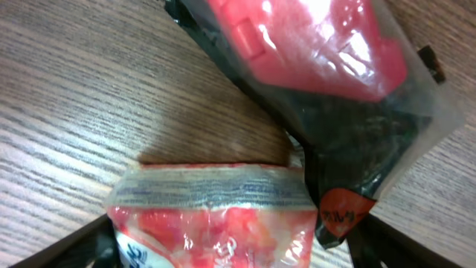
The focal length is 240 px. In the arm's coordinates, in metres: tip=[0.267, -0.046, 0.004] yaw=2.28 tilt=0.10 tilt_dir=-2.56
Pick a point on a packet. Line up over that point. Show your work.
Packet: at (204, 216)
Going straight down, the gripper lands at: (236, 219)
Offset right in the image ≈ -0.010 m
Offset up in the image ≈ 0.018 m
Image right, in the arm's axes = (cos(yaw), sin(yaw)) = (cos(2.28), sin(2.28)) = (-0.651, 0.759)
Image up, in the arm's axes = (-sin(yaw), cos(yaw)) = (-0.759, -0.651)
Move = offset right × image right + offset up × image up = -0.010 × (-0.651, 0.759) + 0.018 × (-0.759, -0.651) = (-0.007, -0.019) m
New position = tip + move = (0.267, -0.046) + (-0.007, -0.019) = (0.260, -0.065) m
Distance to move = √((-0.007)² + (-0.019)²) = 0.02025 m
Lined up already (within 0.02 m)? 0.02025 ≥ 0.02, so no
